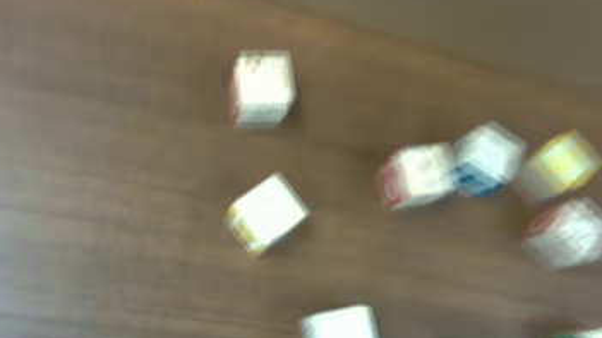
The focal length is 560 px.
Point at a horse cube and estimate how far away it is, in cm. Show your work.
Location: (417, 170)
Edge pixels: (379, 180), (452, 171)
Span in the image = sqrt((452 - 379)^2 + (180 - 171)^2) = 74 px
Physical span ≈ 4.6 cm
Depth = focal length * physical span / span in the image = 560 * 4.6 / 74 = 34.8 cm
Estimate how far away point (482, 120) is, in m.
0.40
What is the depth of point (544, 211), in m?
0.38
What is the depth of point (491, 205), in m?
0.38
